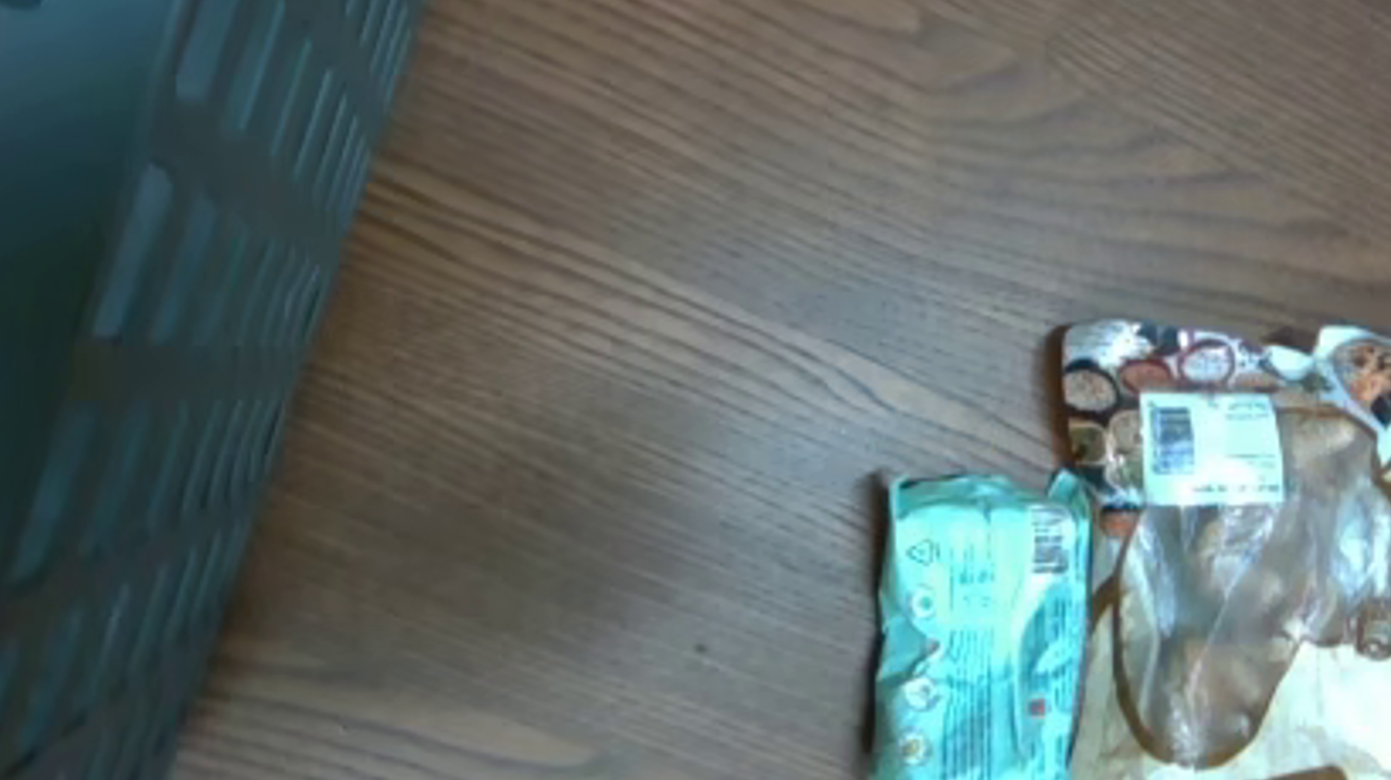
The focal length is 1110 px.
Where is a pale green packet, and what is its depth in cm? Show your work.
Position in the image: (988, 537)
Opposite edges: (884, 643), (1081, 652)
Span in pixels = sqrt((1081 - 884)^2 + (652 - 643)^2) = 197 px
Real span ≈ 6.9 cm
Depth = focal length * real span / span in pixels = 1110 * 6.9 / 197 = 38.9 cm
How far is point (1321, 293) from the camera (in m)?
0.428
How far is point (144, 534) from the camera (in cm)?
20.7
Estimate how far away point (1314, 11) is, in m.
0.421
